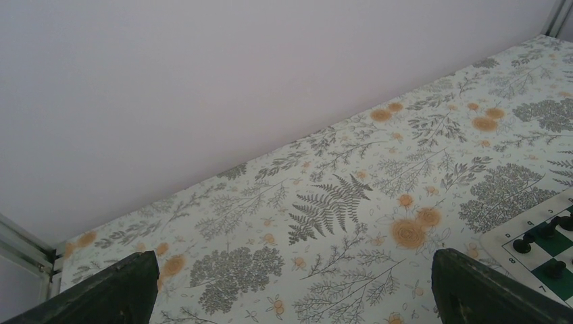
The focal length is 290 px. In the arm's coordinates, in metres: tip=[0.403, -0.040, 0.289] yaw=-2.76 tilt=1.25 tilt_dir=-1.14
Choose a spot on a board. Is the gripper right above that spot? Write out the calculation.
Board: pixel (526, 266)
Where the gripper would land: below the picture
Error right in the picture ≈ 0.238 m
Error up in the picture ≈ 0.121 m
Picture right, in the arm's axes = (cos(yaw), sin(yaw)) = (cos(-2.76), sin(-2.76)) = (-0.928, -0.372)
Picture up, in the arm's axes = (-sin(yaw), cos(yaw)) = (0.372, -0.928)
Move = error right * picture right + error up * picture up = 0.238 * (-0.928, -0.372) + 0.121 * (0.372, -0.928) = (-0.176, -0.201) m
New position = tip + move = (0.403, -0.040) + (-0.176, -0.201) = (0.227, -0.241) m
Length of the move = sqrt((-0.176)^2 + (-0.201)^2) = 0.267 m
Lined up (within 0.02 m)? 0.267 >= 0.02, so no
